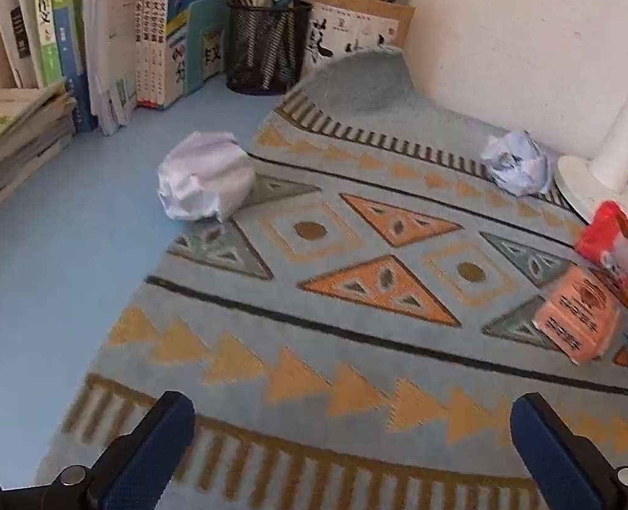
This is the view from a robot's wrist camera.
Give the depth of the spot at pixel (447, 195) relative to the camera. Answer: 27.1 cm
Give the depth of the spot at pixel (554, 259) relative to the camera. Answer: 23.7 cm
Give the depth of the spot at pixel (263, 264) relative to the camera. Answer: 20.0 cm
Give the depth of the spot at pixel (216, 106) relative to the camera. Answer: 33.9 cm
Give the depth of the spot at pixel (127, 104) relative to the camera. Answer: 30.3 cm
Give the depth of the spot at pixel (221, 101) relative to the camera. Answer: 35.2 cm
